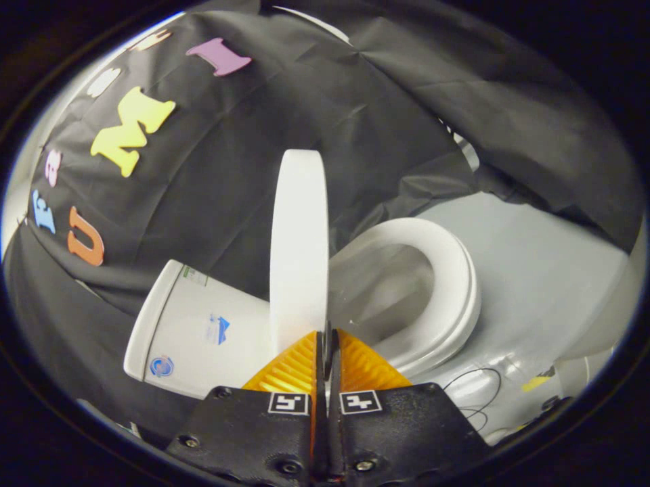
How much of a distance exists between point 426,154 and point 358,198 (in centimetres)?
43.7

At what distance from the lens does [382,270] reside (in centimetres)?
47.4

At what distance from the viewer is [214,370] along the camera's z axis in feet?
1.02

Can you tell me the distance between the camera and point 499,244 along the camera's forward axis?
597 mm

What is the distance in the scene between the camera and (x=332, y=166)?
3.032 feet

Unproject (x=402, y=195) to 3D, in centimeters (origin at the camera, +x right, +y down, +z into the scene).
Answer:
(40.3, -28.7, 106.4)

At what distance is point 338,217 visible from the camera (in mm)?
1089

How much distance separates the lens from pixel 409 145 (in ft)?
2.83

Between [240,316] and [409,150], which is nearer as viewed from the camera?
[240,316]

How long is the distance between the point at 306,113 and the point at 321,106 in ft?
0.24

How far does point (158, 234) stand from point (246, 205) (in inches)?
19.02

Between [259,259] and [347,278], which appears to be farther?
[259,259]

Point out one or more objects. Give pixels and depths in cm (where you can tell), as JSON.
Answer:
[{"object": "tank", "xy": [196, 327], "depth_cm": 36.7}, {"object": "seat ring", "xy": [429, 290]}, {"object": "toilet lid", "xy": [298, 244]}]

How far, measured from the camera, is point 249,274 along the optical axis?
3.707 ft

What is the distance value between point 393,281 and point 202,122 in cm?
93.6

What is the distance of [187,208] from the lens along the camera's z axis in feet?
2.70

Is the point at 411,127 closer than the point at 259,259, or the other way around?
the point at 411,127

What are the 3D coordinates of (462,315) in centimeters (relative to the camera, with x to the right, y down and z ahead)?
(19.5, 11.7, 24.8)
